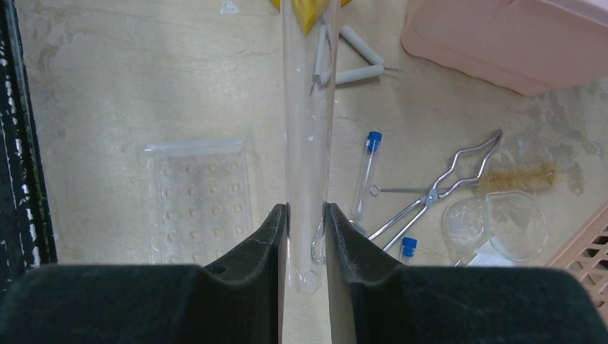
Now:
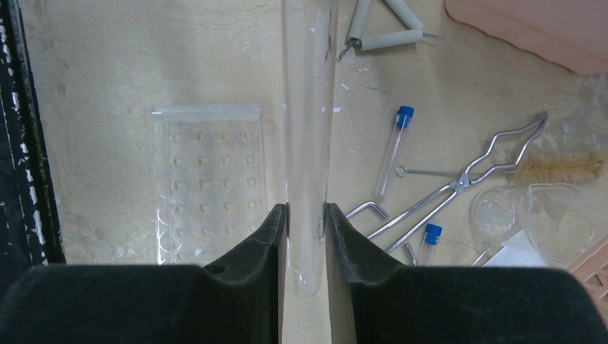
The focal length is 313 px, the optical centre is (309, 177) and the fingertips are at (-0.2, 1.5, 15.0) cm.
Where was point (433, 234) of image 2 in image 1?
[409, 247]
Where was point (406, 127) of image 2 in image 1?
[376, 150]
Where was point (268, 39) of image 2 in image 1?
[247, 80]
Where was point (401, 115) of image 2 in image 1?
[371, 139]
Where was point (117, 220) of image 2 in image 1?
[112, 251]
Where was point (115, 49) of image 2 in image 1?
[110, 96]
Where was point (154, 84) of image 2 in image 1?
[146, 124]
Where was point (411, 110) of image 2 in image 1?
[380, 134]
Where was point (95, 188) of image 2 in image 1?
[91, 222]
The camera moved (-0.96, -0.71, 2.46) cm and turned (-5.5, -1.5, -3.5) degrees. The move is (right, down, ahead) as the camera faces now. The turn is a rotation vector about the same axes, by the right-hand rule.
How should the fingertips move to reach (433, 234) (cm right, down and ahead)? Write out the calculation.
Same point in image 1: (409, 247)
Lens distortion: small
Corrected for the turn = (409, 247) rotated by (5.5, 1.5, 3.5) degrees = (413, 223)
Disparity in x = 413 - 433 = -20 px
Pixels from centre = 413 - 309 = 104 px
Depth = (focal length * move right - pixels from centre * move ahead) / disparity = (313 * (-0.96) - 104 * 2.46) / (-20) = (-300.48 - 255.84) / (-20) = -556.32 / (-20) = 27.8 cm
Right of the camera = (x - centre x) * depth / focal length = (433 - 309) * 27.8 / 313 = 11.0 cm
Down from the camera = (y - centre y) * depth / focal length = (234 - 177) * 27.8 / 313 = 5.1 cm
Offset = (right, down, depth) - fingertips = (11.0, 5.1, 27.8) - (-0.2, 1.5, 15.0) = (11.2, 3.6, 12.8) cm
Between the fingers? no
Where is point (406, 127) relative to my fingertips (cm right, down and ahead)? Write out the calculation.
Same point in image 1: (376, 150)
Lens distortion: small
Corrected for the turn = (376, 150) rotated by (5.5, 1.5, 3.5) degrees = (388, 124)
Disparity in x = 388 - 406 = -18 px
Pixels from centre = 388 - 309 = 79 px
Depth = (focal length * move right - pixels from centre * move ahead) / disparity = (313 * (-0.96) - 79 * 2.46) / (-18) = (-300.48 - 194.34) / (-18) = -494.82 / (-18) = 27.5 cm
Right of the camera = (x - centre x) * depth / focal length = (406 - 309) * 27.5 / 313 = 8.5 cm
Down from the camera = (y - centre y) * depth / focal length = (127 - 177) * 27.5 / 313 = -4.4 cm
Offset = (right, down, depth) - fingertips = (8.5, -4.4, 27.5) - (-0.2, 1.5, 15.0) = (8.7, -5.9, 12.5) cm
Between the fingers? no
